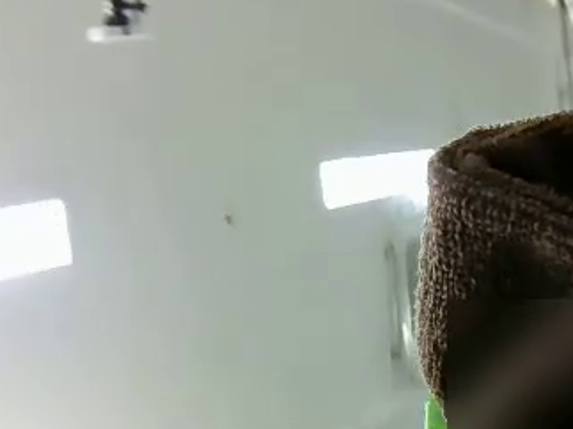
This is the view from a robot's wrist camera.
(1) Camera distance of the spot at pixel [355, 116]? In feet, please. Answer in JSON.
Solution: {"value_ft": 9.1}
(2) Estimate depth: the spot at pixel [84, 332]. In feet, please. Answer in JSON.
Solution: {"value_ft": 5.6}
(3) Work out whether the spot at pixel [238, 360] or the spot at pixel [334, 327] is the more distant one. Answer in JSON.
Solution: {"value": "spot at pixel [334, 327]"}
